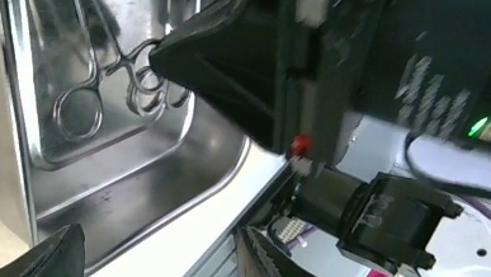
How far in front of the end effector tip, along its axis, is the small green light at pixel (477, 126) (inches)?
1.0 in
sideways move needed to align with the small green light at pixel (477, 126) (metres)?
0.094 m to the right
